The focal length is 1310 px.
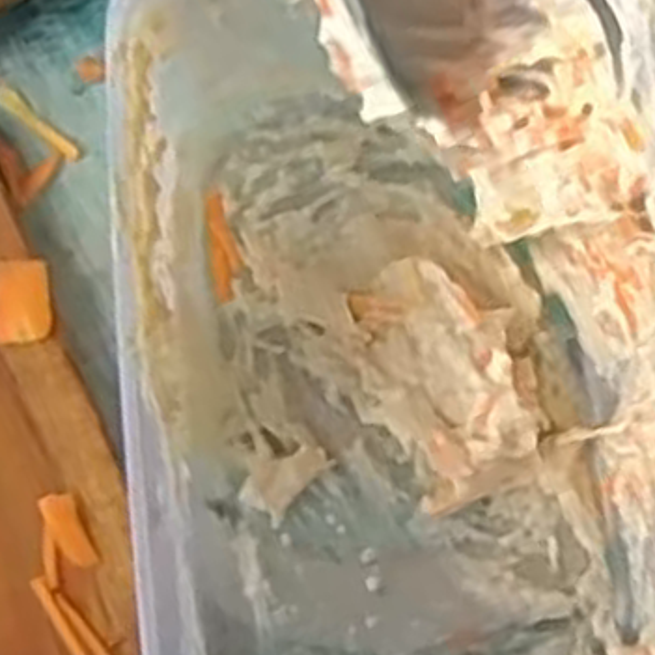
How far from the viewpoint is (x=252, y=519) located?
35.8cm

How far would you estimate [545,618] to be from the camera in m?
0.352

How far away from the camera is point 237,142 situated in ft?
1.272

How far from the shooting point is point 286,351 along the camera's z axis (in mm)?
370

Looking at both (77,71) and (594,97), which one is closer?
(594,97)

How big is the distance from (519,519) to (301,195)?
0.367ft

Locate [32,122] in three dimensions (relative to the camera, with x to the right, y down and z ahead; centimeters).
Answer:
(-8.8, -6.1, 39.1)

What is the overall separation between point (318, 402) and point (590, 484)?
3.08 inches

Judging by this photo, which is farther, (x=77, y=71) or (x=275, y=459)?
(x=77, y=71)

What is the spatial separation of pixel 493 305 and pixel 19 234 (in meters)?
0.135

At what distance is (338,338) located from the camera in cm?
36.3

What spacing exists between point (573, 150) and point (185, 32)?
0.108m

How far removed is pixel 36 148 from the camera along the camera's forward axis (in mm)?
391

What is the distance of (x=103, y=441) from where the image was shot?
35.4 cm

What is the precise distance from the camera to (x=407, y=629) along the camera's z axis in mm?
351

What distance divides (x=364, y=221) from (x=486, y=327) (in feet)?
0.165

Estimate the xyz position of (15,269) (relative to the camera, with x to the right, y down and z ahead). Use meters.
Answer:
(-0.087, -0.016, 0.363)

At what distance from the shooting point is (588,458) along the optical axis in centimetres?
36.4

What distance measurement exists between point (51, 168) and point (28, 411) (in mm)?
78

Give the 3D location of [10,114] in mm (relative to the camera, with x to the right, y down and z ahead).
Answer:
(-95, -64, 392)
